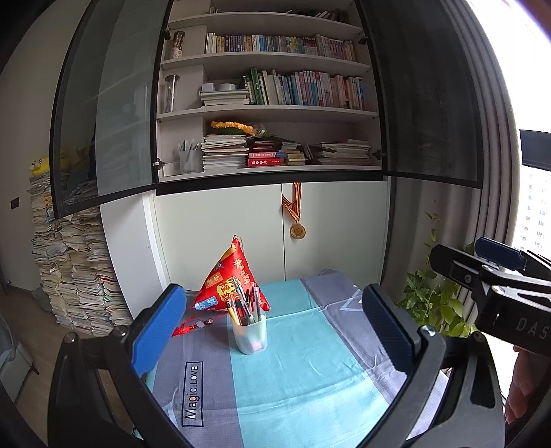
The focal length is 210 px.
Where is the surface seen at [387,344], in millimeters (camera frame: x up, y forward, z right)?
(-55, 76, 51)

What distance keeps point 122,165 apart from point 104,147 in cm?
10.4

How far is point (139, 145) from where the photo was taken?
0.628 meters

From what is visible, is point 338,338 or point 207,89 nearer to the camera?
point 338,338

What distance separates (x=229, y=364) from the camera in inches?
14.33

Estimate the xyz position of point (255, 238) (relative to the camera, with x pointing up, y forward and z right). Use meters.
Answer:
(-0.054, 0.858, -0.086)

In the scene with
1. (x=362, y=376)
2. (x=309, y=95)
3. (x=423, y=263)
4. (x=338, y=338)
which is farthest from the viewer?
(x=309, y=95)

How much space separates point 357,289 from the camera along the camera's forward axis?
609mm

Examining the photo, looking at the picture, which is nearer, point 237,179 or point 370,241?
point 237,179

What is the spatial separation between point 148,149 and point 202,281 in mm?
601

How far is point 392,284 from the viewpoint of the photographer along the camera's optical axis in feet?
3.295

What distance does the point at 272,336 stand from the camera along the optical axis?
0.449m

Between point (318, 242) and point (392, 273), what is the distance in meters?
0.490

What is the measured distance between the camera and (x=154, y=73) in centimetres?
61.1

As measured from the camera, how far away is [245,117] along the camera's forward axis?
34.71 inches

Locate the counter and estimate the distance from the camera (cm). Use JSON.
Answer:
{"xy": [303, 372], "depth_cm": 34.1}

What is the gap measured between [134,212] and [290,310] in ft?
2.168

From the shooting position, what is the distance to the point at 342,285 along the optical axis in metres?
0.645
